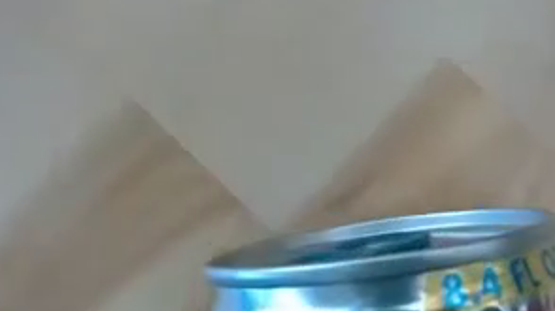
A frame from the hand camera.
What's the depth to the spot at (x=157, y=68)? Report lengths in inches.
around 5.1 in
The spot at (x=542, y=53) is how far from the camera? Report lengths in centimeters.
around 11.5 cm
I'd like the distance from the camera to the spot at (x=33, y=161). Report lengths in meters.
around 0.133 m
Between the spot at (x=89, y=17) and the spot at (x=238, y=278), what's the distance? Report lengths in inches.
around 3.0 in
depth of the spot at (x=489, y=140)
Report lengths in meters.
around 0.116 m
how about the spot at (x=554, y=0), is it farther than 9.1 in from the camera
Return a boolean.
false
